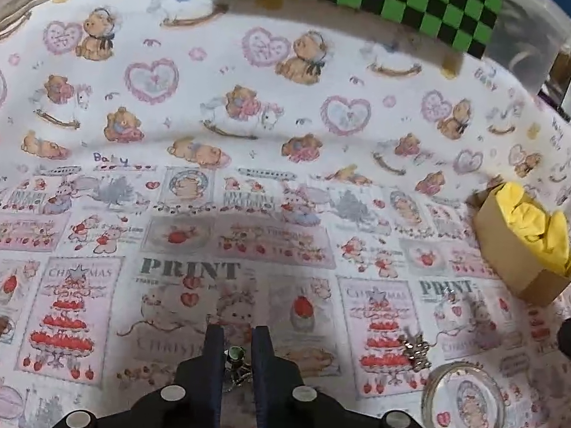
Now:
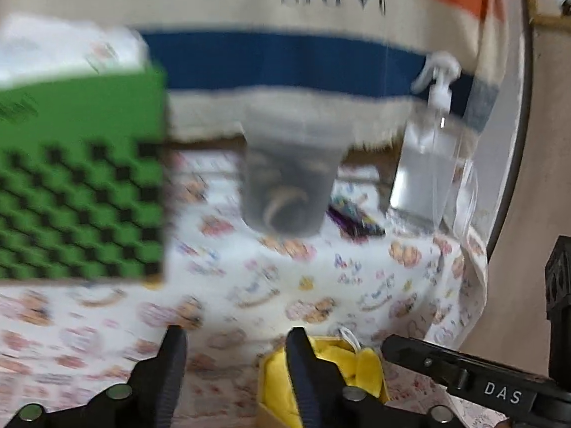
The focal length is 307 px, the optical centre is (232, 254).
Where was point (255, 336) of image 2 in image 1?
[486, 167]
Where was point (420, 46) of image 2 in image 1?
out of view
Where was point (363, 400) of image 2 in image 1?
on the gripper
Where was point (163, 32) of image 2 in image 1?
out of view
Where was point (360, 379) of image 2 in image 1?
[551, 238]
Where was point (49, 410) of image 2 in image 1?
[273, 207]
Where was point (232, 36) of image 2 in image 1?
out of view
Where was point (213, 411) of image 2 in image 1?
[451, 234]
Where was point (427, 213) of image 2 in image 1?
out of view
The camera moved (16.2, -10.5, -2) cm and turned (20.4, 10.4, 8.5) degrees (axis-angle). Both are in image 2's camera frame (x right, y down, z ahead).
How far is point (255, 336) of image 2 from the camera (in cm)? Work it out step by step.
Same point in image 1: (486, 167)
Lens distortion: too large to triangulate
Depth by eye ≈ 28.2 cm
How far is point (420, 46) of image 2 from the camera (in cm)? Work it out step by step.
Same point in image 1: out of view, so can't triangulate
Depth by eye ≈ 23.7 cm
